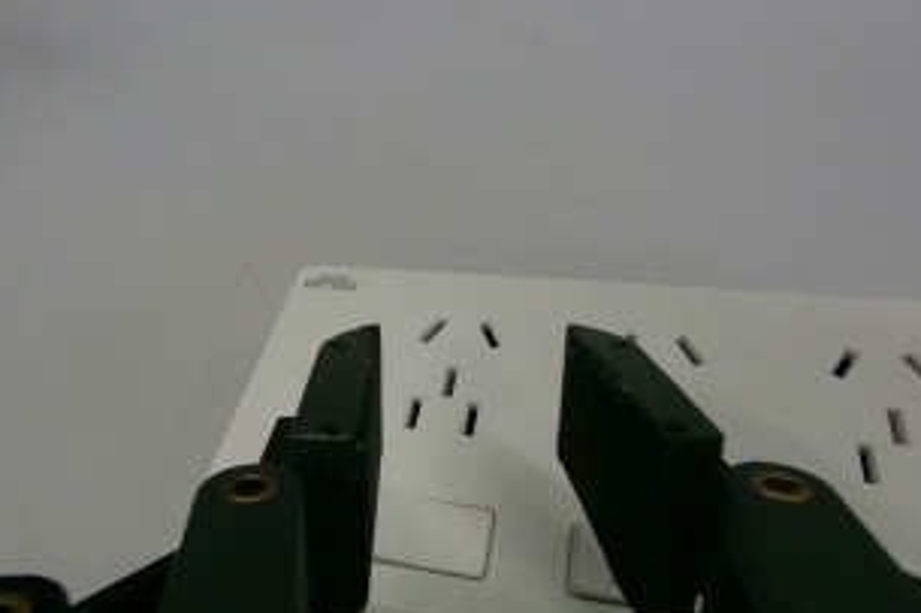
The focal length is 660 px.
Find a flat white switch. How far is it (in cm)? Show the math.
Position in the image: (433, 542)
Edges: (426, 568), (438, 503)
Apparent span = sqrt((438 - 426)^2 + (568 - 503)^2) = 66 px
Physical span ≈ 1.2 cm
Depth = focal length * physical span / apparent span = 660 * 1.2 / 66 = 12.0 cm
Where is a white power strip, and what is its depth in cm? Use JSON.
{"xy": [756, 394], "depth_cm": 13.4}
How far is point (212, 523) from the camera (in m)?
0.06
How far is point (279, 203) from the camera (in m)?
0.24
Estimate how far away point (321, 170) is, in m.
0.25
